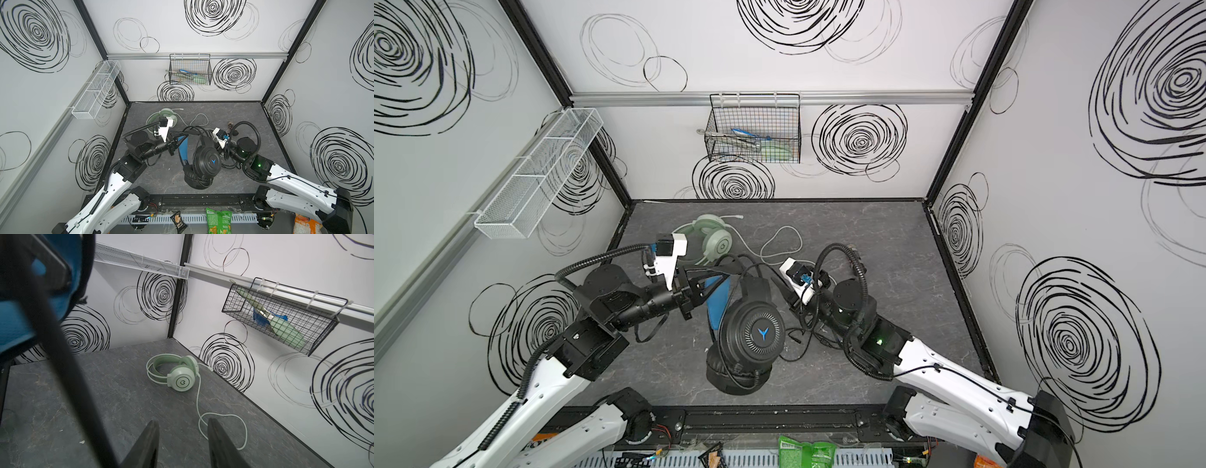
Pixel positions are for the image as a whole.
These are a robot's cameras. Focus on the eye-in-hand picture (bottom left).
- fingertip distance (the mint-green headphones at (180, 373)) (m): 0.384
